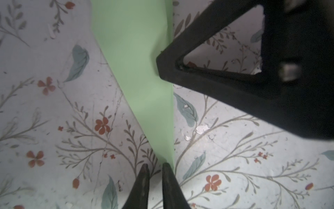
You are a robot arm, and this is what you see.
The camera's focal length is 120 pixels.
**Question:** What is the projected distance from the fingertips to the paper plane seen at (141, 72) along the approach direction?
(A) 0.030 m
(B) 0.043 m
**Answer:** A

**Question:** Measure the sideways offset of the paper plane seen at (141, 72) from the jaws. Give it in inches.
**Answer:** 0.4 in left

